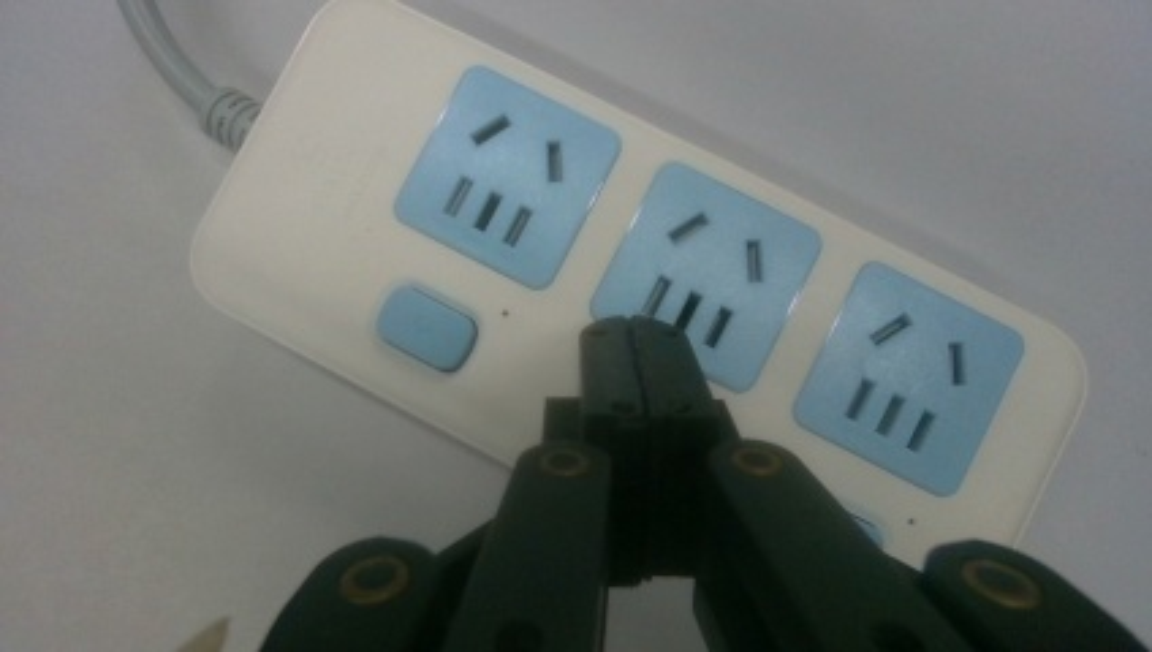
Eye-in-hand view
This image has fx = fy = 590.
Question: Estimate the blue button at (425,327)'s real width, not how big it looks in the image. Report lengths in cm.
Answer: Probably around 1.2cm.

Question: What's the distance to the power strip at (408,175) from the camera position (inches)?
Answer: Somewhere near 4.4in.

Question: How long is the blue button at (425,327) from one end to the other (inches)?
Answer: I'd say 0.7in.

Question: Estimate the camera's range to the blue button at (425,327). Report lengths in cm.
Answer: Estimated at 11.0cm.

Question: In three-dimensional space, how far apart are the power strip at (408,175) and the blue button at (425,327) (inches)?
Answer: Roughly 1.2in.

